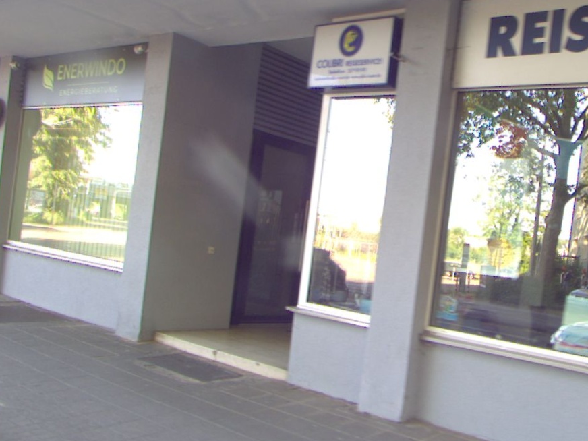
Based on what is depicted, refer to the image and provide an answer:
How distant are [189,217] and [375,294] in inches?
112

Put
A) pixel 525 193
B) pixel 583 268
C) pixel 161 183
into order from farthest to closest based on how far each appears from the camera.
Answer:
1. pixel 583 268
2. pixel 161 183
3. pixel 525 193

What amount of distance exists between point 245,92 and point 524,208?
425cm

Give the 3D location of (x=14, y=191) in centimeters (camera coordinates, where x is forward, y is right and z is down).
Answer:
(982, -382, -36)

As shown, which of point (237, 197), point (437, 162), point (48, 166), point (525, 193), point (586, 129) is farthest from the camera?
point (48, 166)

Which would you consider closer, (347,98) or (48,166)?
(347,98)

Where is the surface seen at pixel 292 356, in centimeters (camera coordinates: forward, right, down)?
(674, 0, 133)

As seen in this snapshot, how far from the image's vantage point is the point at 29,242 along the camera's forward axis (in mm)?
10066

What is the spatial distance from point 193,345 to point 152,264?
3.21 feet

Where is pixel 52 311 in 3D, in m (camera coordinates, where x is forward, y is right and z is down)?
(8.79, -2.99, 1.12)

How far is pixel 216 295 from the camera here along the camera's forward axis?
26.0ft

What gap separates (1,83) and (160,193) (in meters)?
3.94

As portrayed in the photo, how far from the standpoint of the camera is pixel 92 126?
9631 mm

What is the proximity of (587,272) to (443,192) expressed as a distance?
4918mm

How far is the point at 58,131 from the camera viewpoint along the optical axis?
10.3 meters

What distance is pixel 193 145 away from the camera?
7588 mm

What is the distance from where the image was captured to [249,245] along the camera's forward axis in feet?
28.2

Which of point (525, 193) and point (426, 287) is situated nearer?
point (525, 193)

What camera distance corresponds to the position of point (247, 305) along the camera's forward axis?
865 centimetres

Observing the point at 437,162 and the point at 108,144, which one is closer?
the point at 437,162

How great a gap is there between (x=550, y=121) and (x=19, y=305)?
6.95 metres

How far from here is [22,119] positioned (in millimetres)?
9882

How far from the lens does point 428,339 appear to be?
16.2 feet
